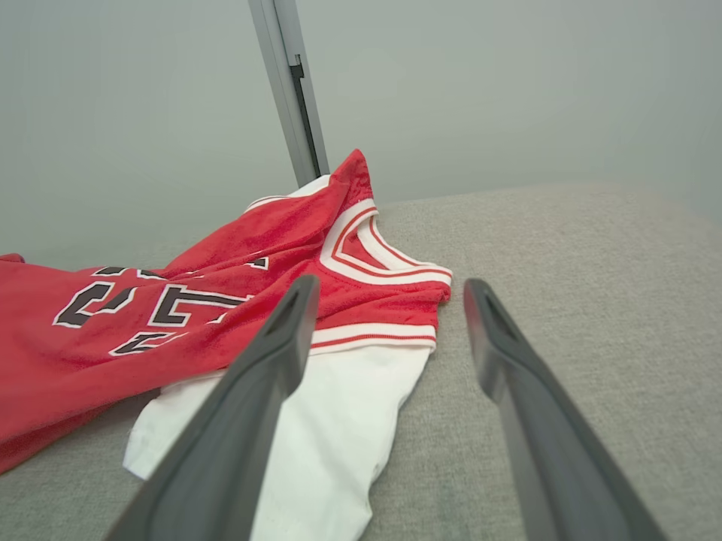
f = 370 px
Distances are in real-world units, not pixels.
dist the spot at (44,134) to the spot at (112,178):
12 cm
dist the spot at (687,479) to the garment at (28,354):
36 cm
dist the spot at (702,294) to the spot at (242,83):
65 cm
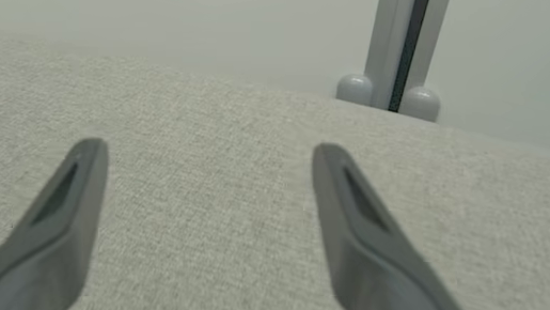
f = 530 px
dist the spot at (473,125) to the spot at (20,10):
60 cm
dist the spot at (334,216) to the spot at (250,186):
14 cm
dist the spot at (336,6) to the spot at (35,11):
41 cm
